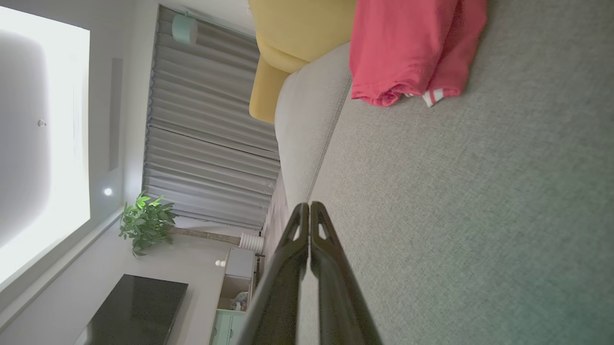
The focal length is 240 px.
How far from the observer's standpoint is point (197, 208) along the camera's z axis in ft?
13.114

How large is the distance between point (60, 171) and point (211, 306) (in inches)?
86.31

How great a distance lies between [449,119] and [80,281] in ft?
11.546

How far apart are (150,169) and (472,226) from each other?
4.345m

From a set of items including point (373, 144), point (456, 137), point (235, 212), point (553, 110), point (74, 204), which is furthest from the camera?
point (235, 212)

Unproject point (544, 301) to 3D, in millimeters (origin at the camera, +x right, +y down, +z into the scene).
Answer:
(102, 48, 97)

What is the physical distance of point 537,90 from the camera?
113mm

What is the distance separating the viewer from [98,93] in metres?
2.611

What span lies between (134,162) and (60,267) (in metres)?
1.660

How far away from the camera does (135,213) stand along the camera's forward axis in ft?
10.019

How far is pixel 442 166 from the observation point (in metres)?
0.158

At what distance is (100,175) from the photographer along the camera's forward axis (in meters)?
3.009

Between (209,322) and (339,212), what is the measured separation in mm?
2823

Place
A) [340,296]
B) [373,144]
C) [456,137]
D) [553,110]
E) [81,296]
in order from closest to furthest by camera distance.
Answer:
[340,296] < [553,110] < [456,137] < [373,144] < [81,296]

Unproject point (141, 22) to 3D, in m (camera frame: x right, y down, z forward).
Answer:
(-2.082, -2.133, 2.855)

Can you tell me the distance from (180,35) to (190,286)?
9.553 feet

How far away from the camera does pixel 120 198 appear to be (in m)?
3.613

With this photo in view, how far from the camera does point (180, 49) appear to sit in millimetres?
3074

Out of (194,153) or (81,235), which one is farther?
(194,153)

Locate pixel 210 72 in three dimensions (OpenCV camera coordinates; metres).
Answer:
(-1.340, -1.653, 3.228)

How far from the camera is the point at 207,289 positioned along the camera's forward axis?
112.89 inches

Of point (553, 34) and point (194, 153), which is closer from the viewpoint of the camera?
point (553, 34)

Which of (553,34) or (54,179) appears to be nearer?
(553,34)
